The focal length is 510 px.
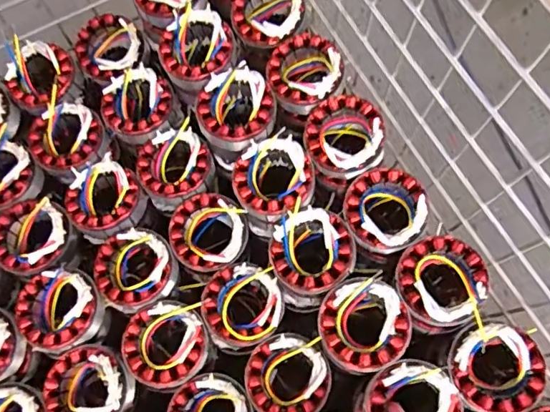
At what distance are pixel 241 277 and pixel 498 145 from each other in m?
0.693

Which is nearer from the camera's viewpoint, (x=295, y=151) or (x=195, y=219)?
(x=295, y=151)

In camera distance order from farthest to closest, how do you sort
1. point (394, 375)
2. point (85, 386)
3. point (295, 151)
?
point (85, 386) > point (295, 151) > point (394, 375)

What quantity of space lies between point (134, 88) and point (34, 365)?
34.8 cm

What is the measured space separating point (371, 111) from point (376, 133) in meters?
0.030

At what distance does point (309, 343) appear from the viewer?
522 millimetres

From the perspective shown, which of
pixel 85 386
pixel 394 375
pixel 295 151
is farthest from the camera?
pixel 85 386

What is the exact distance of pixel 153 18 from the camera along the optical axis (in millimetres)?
588

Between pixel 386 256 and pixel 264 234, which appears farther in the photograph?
pixel 264 234

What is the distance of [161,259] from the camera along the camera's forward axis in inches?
21.17

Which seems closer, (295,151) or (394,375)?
(394,375)

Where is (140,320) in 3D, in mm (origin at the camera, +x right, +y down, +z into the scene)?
(-143, 122, 537)

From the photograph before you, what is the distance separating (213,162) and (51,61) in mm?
238

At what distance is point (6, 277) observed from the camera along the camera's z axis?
1.933ft

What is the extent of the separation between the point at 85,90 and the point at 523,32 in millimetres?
940

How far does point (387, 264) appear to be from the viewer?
0.553 metres

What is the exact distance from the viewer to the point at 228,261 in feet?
1.798

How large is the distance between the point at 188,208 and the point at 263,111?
0.139 metres

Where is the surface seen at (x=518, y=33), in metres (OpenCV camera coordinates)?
(0.535, -0.379, 1.114)

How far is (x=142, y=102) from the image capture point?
2.092ft

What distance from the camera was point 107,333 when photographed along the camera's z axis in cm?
59.1

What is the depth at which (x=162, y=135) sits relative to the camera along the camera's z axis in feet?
1.943

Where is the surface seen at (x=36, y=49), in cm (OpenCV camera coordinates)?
(-29.1, -19.0, 61.5)
